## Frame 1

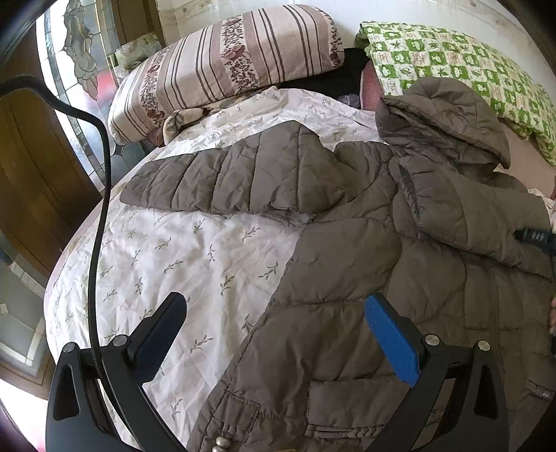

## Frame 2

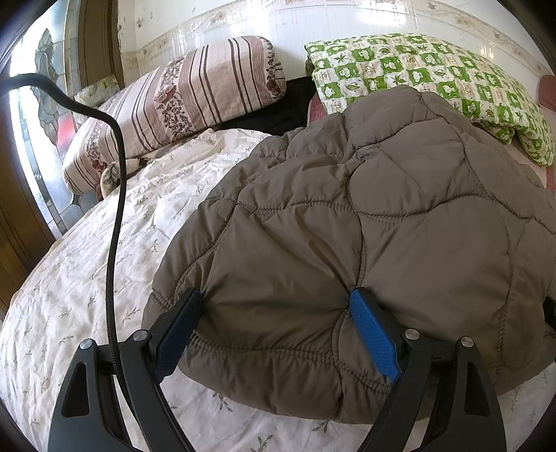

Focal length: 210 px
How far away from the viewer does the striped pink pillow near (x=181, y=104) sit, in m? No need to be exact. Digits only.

0.39

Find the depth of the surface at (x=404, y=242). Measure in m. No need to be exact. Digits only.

0.10

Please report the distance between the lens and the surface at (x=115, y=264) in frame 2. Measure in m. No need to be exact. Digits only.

0.23

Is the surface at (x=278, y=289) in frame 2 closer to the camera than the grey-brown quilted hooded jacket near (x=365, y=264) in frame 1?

Yes.

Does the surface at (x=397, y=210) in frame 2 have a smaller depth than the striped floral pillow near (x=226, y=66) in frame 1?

Yes.

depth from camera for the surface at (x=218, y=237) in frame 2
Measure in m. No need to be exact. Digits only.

0.13

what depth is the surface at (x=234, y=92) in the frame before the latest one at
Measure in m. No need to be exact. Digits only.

0.48

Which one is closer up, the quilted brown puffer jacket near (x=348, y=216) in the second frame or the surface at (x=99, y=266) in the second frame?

quilted brown puffer jacket near (x=348, y=216) in the second frame

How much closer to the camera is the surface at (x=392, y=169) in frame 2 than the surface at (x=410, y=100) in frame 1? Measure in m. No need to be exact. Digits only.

0.12

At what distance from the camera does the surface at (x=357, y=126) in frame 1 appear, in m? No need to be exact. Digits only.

0.42

